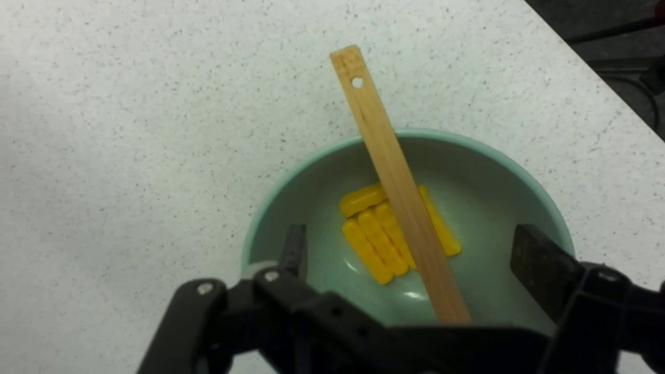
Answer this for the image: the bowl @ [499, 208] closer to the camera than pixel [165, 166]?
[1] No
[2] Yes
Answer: 2
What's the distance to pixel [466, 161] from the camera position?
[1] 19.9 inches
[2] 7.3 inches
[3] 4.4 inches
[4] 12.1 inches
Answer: 2
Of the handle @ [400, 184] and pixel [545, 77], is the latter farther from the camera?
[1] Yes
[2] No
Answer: 1
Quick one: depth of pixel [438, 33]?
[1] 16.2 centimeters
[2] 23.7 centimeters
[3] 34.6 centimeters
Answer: 2
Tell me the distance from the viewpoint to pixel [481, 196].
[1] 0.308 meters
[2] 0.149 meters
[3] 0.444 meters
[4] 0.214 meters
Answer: 4
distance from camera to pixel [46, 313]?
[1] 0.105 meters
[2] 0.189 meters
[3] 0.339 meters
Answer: 3
